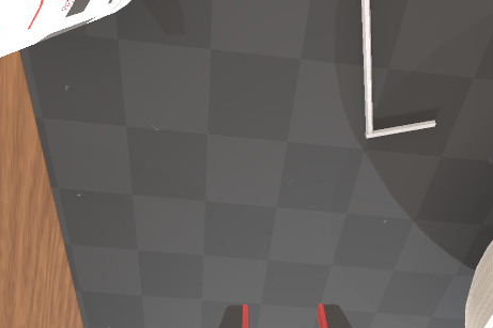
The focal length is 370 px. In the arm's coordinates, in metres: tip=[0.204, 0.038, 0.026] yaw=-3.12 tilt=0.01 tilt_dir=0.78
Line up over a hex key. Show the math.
Hex key: pixel (367, 38)
Where the gripper would land: (276, 226)
Error right in the picture ≈ 0.033 m
Error up in the picture ≈ 0.093 m
Picture right, in the arm's axes = (cos(yaw), sin(yaw)) = (cos(-3.12), sin(-3.12)) = (-1.000, -0.022)
Picture up, in the arm's axes = (-sin(yaw), cos(yaw)) = (0.022, -1.000)
Move = error right * picture right + error up * picture up = 0.033 * (-1.000, -0.022) + 0.093 * (0.022, -1.000) = (-0.031, -0.094) m
Target = tip + move = (0.204, 0.038) + (-0.031, -0.094) = (0.173, -0.056) m
Length of the move = sqrt((-0.031)^2 + (-0.094)^2) = 0.099 m
Lined up before the move (within 0.02 m)? 0.099 >= 0.02, so no
